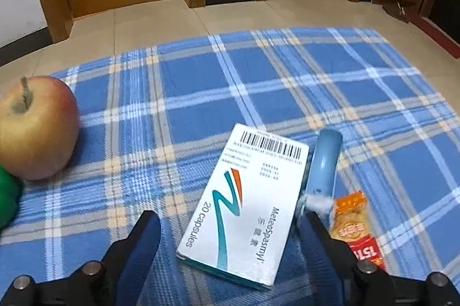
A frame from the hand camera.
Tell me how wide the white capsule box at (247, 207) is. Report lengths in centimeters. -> 4.9cm.
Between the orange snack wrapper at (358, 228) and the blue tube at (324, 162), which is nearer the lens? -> The orange snack wrapper.
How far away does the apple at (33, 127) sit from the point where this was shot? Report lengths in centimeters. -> 12.2cm.
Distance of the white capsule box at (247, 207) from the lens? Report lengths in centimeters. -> 13.2cm.
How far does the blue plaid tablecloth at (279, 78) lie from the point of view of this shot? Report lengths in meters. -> 0.226m.
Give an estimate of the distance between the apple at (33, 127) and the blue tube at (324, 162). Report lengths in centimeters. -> 17.5cm.
